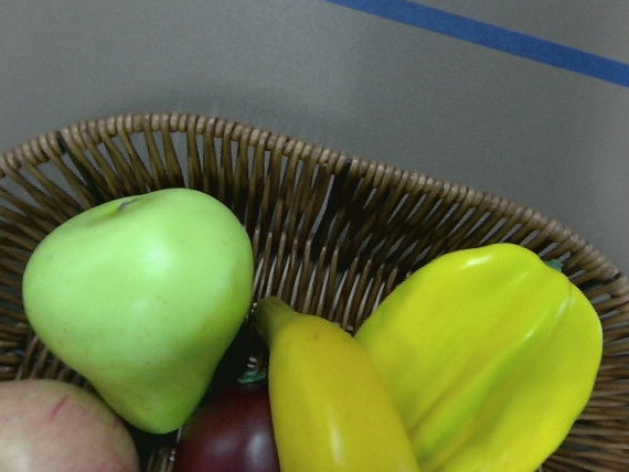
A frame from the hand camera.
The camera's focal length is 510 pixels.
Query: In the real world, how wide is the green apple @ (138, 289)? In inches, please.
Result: That'd be about 2.8 in.
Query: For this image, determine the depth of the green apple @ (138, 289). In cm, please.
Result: Looks like 15.1 cm.
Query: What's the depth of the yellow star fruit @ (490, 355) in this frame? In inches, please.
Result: Maybe 6.0 in.
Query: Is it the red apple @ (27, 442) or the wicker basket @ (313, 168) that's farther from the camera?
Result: The wicker basket sits farther back.
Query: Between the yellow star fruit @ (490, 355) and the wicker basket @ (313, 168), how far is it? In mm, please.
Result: Best guess: 85 mm.
